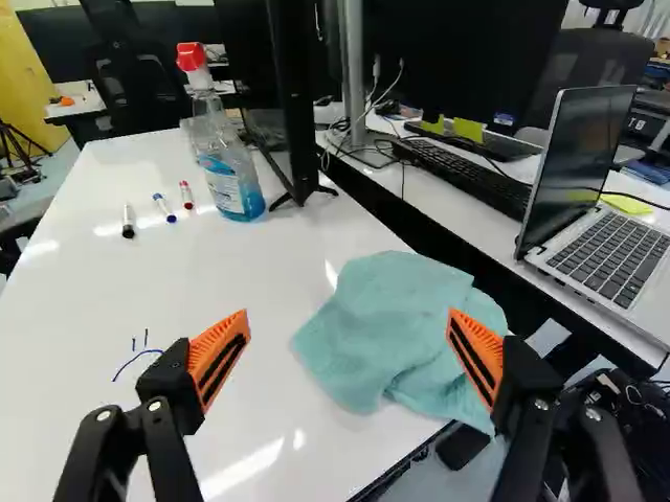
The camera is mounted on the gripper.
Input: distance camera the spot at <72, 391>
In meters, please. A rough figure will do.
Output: The spot at <72, 391> lies at roughly 0.25 meters from the camera.
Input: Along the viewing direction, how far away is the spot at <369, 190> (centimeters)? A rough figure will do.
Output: Looking through the camera, the spot at <369, 190> is about 62 centimeters away.
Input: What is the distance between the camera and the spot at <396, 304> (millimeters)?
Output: The distance between the lens and the spot at <396, 304> is 269 millimeters.
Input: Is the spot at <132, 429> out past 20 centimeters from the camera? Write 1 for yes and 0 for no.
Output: 0
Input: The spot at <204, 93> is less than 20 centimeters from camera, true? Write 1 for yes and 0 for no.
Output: 0
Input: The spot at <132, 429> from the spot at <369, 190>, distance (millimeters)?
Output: The spot at <132, 429> and the spot at <369, 190> are 593 millimeters apart.
